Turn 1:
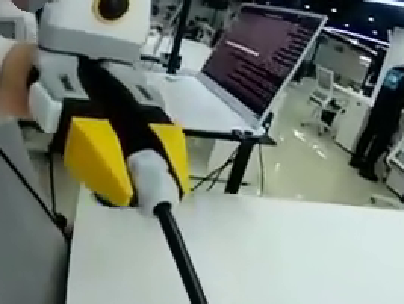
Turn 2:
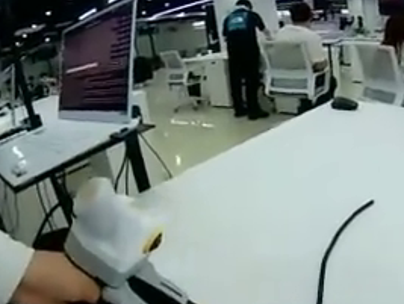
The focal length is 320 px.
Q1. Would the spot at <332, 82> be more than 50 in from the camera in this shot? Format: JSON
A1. {"value": true}

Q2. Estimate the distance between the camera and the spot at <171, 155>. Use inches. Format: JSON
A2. {"value_in": 121.0}

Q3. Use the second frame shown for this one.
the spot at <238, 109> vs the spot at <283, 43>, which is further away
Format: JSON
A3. {"value": "spot at <238, 109>"}

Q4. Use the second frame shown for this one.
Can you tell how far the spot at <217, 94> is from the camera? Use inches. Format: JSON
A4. {"value_in": 172.2}

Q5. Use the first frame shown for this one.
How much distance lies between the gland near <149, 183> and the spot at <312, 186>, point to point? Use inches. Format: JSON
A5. {"value_in": 107.6}

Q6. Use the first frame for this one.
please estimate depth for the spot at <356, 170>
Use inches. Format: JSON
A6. {"value_in": 134.7}

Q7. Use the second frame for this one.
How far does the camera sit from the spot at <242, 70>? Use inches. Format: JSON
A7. {"value_in": 140.7}

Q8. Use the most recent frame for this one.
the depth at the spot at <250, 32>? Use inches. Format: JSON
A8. {"value_in": 132.4}

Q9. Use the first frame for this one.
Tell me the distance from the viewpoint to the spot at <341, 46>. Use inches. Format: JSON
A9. {"value_in": 202.4}

